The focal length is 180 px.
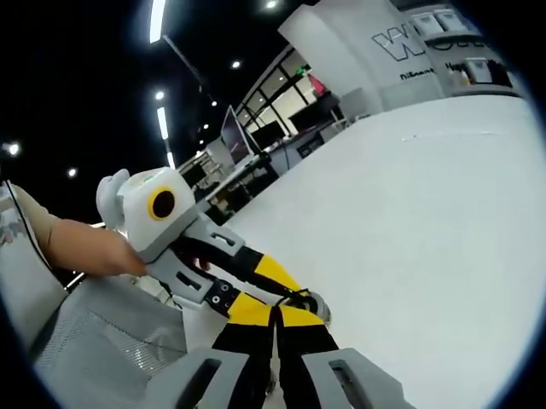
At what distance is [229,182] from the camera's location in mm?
677

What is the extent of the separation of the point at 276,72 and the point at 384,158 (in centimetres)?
357.8

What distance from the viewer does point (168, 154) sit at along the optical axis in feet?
11.276

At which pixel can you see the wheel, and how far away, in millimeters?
(314, 305), 126 millimeters

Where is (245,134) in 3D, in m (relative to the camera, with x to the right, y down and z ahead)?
(-0.111, -0.304, 0.613)

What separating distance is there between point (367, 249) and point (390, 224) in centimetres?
4.2

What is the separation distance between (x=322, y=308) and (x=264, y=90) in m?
4.172

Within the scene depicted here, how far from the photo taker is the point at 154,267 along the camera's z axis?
5.07 inches

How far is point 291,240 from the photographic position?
26.4cm

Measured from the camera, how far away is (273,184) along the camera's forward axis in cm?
61.8

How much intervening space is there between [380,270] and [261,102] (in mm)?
4334

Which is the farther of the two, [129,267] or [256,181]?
[256,181]

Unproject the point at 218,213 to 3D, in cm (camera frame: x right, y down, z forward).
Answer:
(-104.3, -4.8, 321.7)

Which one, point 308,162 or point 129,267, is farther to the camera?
point 308,162

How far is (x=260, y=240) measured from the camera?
32.0cm

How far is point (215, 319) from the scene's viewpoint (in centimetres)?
20.1

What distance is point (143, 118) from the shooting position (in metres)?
1.936

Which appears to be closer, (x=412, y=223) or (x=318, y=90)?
(x=412, y=223)
